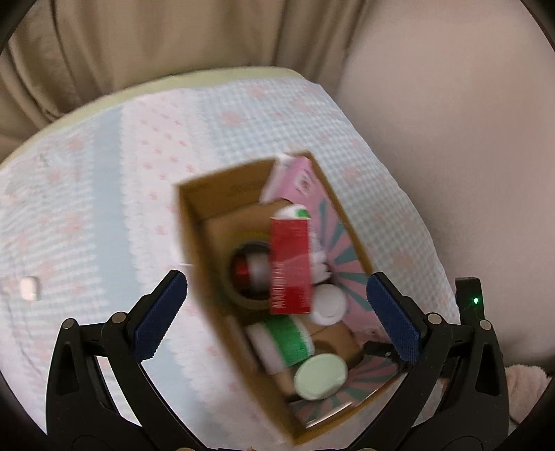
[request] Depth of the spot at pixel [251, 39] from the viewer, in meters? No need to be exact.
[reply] Roughly 0.49 m from the viewpoint.
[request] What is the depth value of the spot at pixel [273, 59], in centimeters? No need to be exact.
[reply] Somewhere near 59 cm.
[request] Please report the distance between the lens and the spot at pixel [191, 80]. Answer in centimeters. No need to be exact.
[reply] About 44 cm.
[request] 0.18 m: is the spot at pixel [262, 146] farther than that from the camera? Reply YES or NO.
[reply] YES
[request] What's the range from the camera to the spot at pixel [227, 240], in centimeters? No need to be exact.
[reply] 31 cm from the camera.
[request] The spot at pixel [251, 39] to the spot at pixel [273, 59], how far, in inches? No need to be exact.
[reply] Around 5 in.
